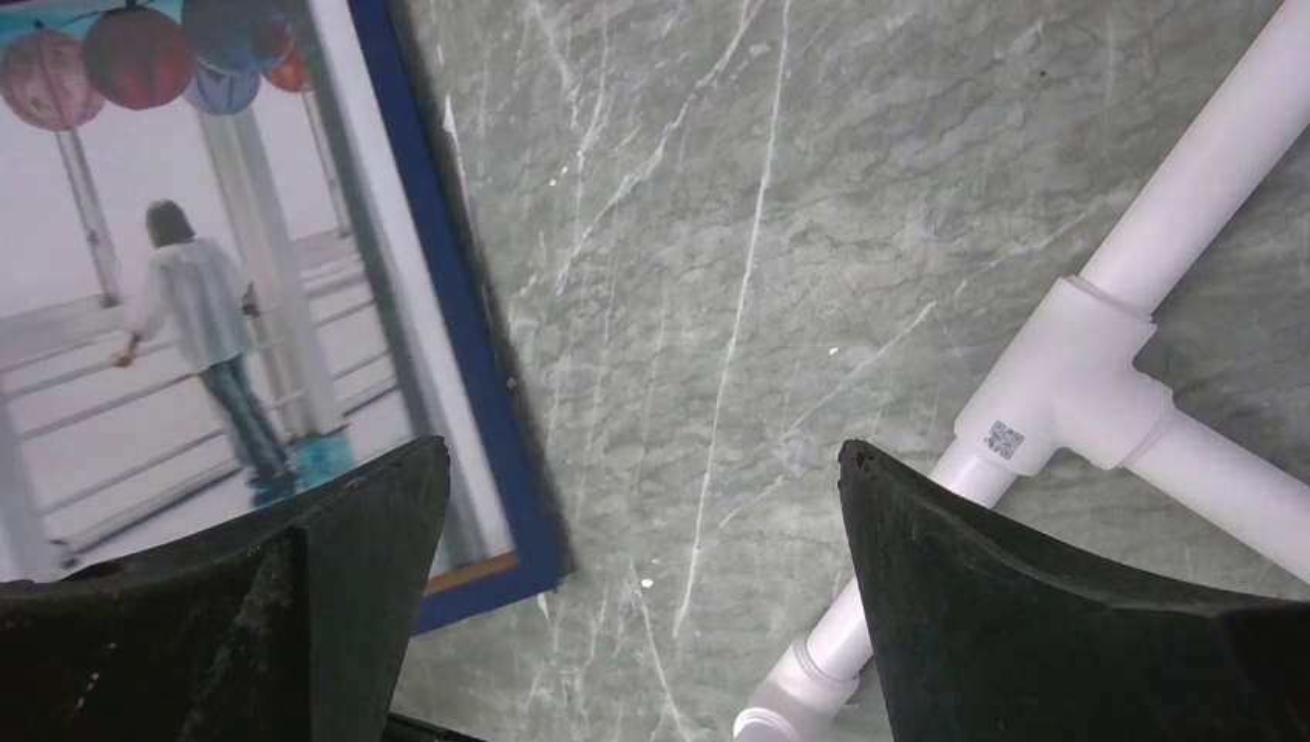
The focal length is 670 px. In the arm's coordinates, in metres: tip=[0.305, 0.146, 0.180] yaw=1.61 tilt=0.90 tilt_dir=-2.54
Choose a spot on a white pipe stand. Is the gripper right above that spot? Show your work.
White pipe stand: pixel (1066, 398)
Where the gripper would land: (875, 362)
Error right in the image: about 0.073 m
Error up in the image: about -0.003 m
Image right, in the arm's axes = (cos(yaw), sin(yaw)) = (cos(1.61), sin(1.61)) = (-0.039, 0.999)
Image up, in the arm's axes = (-sin(yaw), cos(yaw)) = (-0.999, -0.039)
Move = error right * image right + error up * image up = 0.073 * (-0.039, 0.999) + (-0.003) * (-0.999, -0.039) = (0.000, 0.073) m
New position = tip + move = (0.305, 0.146) + (0.000, 0.073) = (0.305, 0.219) m
Distance to move = sqrt(0.000^2 + 0.073^2) = 0.073 m
Lined up (within 0.02 m)? 0.073 >= 0.02, so no
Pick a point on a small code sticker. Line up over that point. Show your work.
Small code sticker: pixel (1003, 441)
Where the gripper would land: (875, 362)
Error right in the image: about 0.055 m
Error up in the image: about -0.020 m
Image right, in the arm's axes = (cos(yaw), sin(yaw)) = (cos(1.61), sin(1.61)) = (-0.039, 0.999)
Image up, in the arm's axes = (-sin(yaw), cos(yaw)) = (-0.999, -0.039)
Move = error right * image right + error up * image up = 0.055 * (-0.039, 0.999) + (-0.020) * (-0.999, -0.039) = (0.018, 0.056) m
New position = tip + move = (0.305, 0.146) + (0.018, 0.056) = (0.323, 0.202) m
Distance to move = sqrt(0.018^2 + 0.056^2) = 0.059 m
Already lined up (within 0.02 m)? 0.059 >= 0.02, so no
